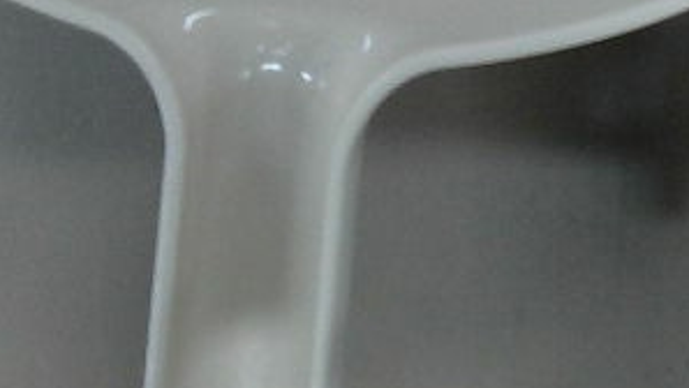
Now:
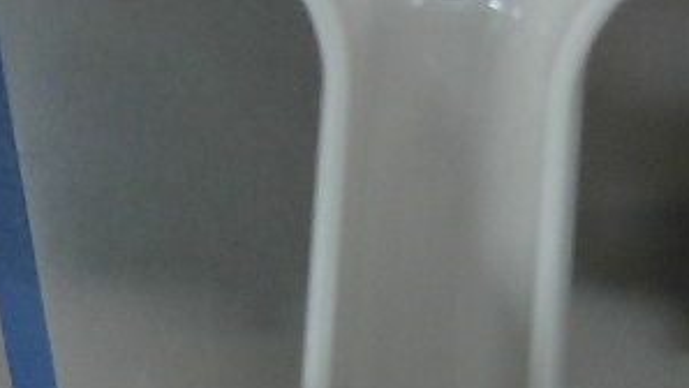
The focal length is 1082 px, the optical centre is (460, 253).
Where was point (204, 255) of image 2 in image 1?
[95, 258]
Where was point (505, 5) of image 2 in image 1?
[314, 78]
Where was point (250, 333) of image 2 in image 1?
[134, 324]
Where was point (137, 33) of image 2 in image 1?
[40, 75]
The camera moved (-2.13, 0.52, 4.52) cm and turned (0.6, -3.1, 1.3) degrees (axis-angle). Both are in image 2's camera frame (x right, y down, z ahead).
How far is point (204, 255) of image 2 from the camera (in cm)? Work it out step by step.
Same point in image 1: (95, 258)
Lens distortion: small
With the camera's turn undone = (95, 258) rotated by (-0.6, 3.1, -1.3) degrees = (159, 277)
Disparity in x = 159 - 204 = -45 px
Pixels from centre = 159 - 460 = -301 px
Depth = (focal length * move right - pixels from centre * move ahead) / disparity = (1082 * (-2.13) - (-301) * 4.52) / (-45) = (-2304.66 - (-1360.52)) / (-45) = -944.14 / (-45) = 21.0 cm
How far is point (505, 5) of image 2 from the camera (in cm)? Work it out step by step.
Same point in image 1: (314, 78)
Lens distortion: small
With the camera's turn undone = (314, 78) rotated by (-0.6, 3.1, -1.3) degrees = (370, 93)
Disparity in x = 370 - 505 = -135 px
Pixels from centre = 370 - 460 = -90 px
Depth = (focal length * move right - pixels from centre * move ahead) / disparity = (1082 * (-2.13) - (-90) * 4.52) / (-135) = (-2304.66 - (-406.8)) / (-135) = -1897.86 / (-135) = 14.1 cm
